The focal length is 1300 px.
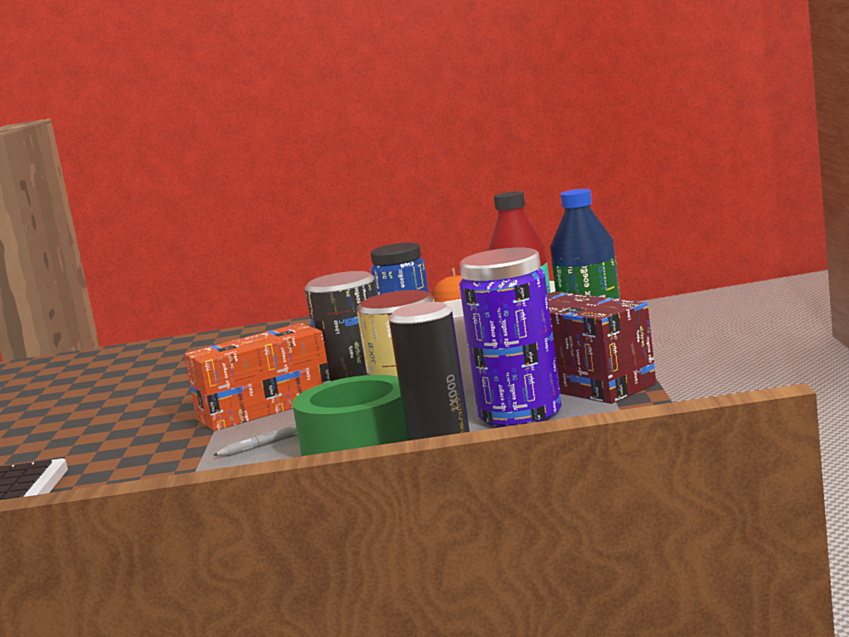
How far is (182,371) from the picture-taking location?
5.010ft

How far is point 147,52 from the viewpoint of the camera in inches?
178.02

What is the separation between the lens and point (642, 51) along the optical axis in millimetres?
4687

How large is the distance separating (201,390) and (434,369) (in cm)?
32.1

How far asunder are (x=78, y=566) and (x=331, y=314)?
0.608m

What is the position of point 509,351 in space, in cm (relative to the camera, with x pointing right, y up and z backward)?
(7.4, -2.9, -113.6)

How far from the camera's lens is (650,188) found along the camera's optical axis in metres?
4.804

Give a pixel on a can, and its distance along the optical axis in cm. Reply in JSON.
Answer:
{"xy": [429, 370], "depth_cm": 105.7}

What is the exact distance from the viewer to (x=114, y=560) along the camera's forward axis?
753 mm

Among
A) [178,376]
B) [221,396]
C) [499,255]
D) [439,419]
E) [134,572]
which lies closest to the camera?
[134,572]

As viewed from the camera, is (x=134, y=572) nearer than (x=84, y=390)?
Yes

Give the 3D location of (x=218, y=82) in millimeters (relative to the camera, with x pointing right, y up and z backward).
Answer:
(-724, 829, -4568)

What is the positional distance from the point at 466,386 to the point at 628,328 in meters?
0.187

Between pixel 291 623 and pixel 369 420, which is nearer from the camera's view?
pixel 291 623

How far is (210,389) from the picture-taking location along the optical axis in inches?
50.02

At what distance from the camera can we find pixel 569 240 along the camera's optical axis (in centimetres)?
128.8

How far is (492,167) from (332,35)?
0.743m

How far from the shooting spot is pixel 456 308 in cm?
134.2
